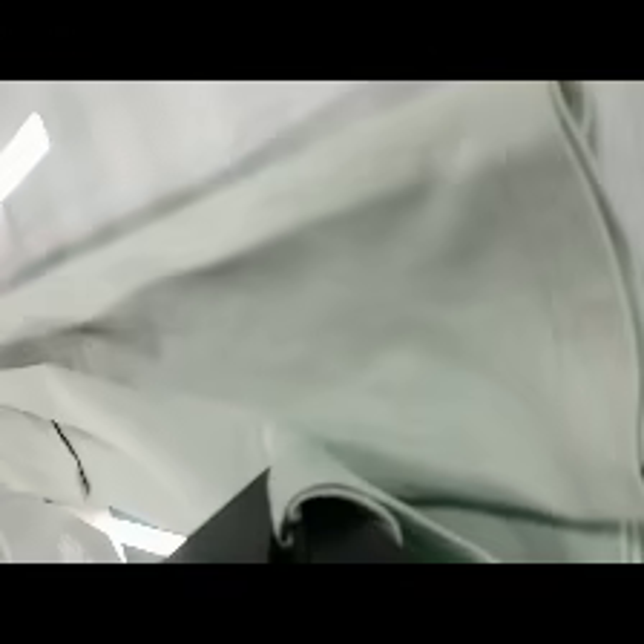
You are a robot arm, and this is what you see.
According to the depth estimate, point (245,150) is 11.4 in from the camera.
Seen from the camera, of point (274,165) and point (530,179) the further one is point (274,165).
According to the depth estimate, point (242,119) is 11.3 in from the camera.
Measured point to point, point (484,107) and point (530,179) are 1.0 in apart.
